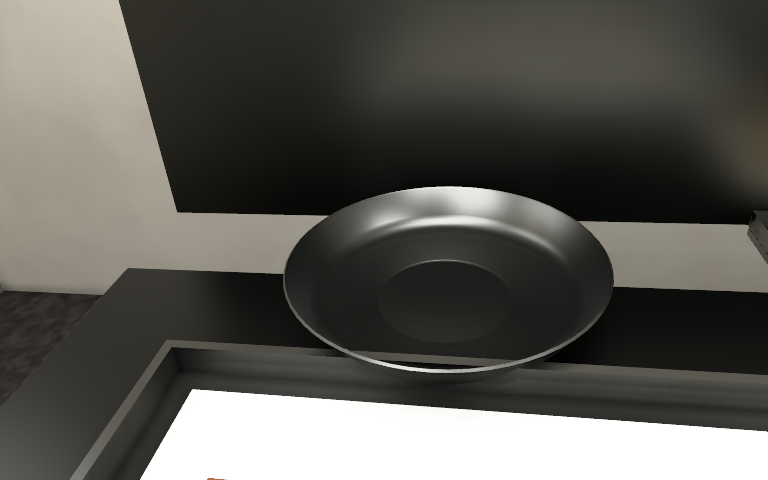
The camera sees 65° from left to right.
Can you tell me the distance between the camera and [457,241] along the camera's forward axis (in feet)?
2.018

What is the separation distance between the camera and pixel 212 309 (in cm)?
56.5

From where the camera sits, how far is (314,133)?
0.655 m

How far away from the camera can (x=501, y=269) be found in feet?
1.885

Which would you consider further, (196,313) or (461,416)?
(196,313)

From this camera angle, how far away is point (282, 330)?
53.2cm

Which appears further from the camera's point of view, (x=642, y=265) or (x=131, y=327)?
(x=642, y=265)

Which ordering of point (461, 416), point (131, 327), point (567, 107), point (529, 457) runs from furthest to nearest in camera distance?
point (567, 107) > point (131, 327) > point (461, 416) > point (529, 457)

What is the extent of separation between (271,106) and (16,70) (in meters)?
1.204

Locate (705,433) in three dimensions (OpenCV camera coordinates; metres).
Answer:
(0.208, 0.125, 0.388)

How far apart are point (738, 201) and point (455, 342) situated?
14.01 inches

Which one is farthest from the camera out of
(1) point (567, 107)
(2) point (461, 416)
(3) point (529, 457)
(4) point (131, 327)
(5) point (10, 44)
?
(5) point (10, 44)

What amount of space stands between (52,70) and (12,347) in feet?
2.541

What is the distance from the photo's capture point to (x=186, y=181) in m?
0.713

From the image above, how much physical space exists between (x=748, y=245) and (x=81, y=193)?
1.742 metres

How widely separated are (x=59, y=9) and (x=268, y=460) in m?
1.397

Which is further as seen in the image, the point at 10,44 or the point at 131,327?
the point at 10,44

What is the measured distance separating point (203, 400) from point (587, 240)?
1.156 ft

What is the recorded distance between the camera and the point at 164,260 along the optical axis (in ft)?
5.747

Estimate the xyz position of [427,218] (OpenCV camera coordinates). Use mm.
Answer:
(46, -23, 638)

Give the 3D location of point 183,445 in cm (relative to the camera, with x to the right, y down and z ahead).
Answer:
(-13.6, 13.9, 40.6)

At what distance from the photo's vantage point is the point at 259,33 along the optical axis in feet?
1.989

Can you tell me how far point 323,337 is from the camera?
0.441m
